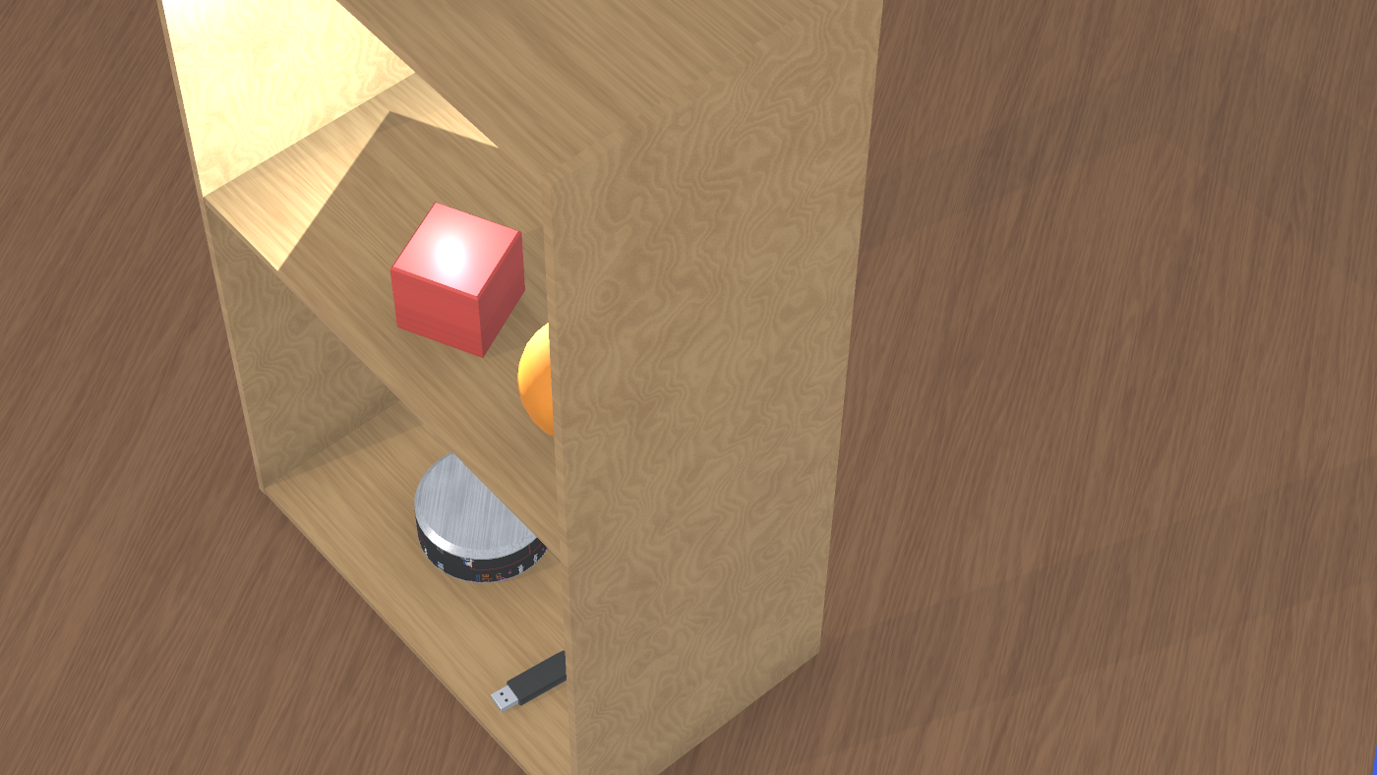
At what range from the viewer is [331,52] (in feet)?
4.623

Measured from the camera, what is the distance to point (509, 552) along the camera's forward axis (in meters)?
1.568

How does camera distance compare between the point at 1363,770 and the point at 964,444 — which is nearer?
the point at 1363,770

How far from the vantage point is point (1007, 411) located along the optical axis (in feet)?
5.523

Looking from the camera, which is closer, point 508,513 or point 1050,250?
point 508,513

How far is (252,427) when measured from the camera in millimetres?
1582

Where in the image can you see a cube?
[458,279]

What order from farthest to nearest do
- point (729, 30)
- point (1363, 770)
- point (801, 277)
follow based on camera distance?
1. point (1363, 770)
2. point (801, 277)
3. point (729, 30)

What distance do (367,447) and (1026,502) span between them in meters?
0.420

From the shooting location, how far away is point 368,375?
1632 mm

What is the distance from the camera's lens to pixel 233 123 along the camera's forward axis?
1.391m

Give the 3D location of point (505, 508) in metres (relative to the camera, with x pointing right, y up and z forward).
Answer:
(-0.112, -0.074, 1.583)

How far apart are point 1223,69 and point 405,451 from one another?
66.4 cm

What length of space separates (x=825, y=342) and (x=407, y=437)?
1.412 ft

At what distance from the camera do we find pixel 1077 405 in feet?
5.535

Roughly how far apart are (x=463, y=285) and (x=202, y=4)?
19.5 cm

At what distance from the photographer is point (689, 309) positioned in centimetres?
119.3

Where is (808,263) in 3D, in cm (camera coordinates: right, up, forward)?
(5.7, 6.0, 124.4)
